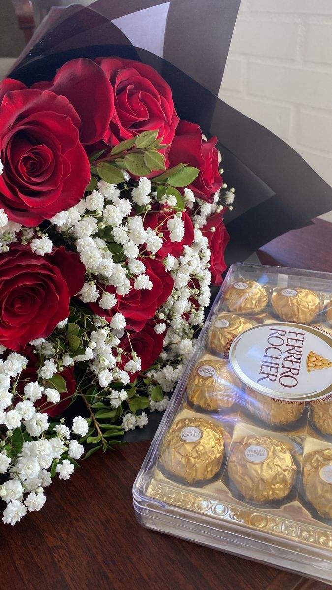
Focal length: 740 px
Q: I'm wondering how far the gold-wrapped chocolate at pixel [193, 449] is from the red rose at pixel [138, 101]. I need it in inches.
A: Around 7.3 inches.
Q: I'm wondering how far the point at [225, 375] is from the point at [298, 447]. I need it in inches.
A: Around 2.4 inches.
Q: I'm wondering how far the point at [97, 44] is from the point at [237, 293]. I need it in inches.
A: Around 7.0 inches.
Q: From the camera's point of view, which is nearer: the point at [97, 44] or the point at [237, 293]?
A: The point at [97, 44].
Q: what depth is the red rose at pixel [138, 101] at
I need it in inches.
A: Around 15.7 inches.
